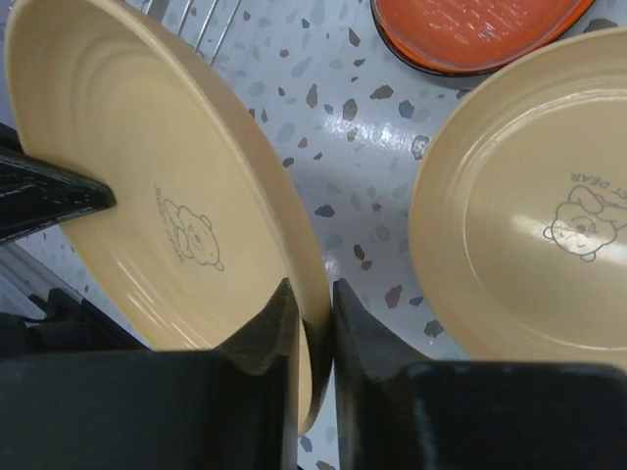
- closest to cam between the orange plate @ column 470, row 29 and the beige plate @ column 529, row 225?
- the beige plate
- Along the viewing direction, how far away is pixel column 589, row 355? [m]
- approx. 0.205 m
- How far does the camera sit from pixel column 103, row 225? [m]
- approx. 0.228 m
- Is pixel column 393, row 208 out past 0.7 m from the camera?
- no
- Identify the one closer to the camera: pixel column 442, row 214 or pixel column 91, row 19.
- pixel column 91, row 19
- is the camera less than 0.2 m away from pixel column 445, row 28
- no
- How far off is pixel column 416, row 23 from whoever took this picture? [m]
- approx. 0.275 m
